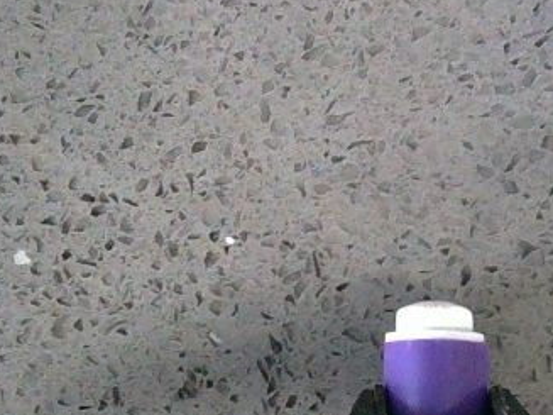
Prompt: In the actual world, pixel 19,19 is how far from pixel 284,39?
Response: 0.054 m

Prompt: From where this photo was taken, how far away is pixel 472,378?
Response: 0.088 m

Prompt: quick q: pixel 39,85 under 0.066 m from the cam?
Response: no

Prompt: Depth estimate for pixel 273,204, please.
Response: 0.121 m

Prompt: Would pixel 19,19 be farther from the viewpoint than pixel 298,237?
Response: yes

